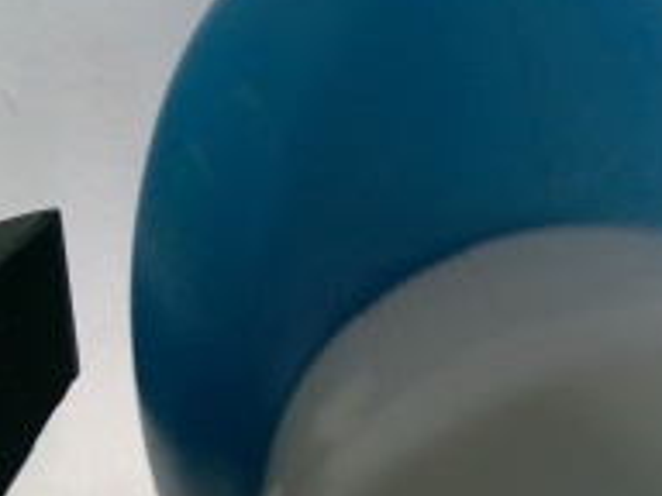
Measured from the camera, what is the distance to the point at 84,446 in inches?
9.28

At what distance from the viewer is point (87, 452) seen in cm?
23.7

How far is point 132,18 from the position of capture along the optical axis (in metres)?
0.196

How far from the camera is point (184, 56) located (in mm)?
196

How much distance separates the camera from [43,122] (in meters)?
0.203

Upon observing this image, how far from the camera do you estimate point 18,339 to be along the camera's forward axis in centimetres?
8.8

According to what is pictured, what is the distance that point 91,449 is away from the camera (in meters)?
0.236

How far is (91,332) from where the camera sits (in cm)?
22.3

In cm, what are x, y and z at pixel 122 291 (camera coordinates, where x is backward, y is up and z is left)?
(-22.0, -1.2, 6.1)

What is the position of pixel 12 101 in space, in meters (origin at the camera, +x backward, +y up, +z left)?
(-0.201, 0.040, 0.086)

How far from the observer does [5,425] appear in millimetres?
86
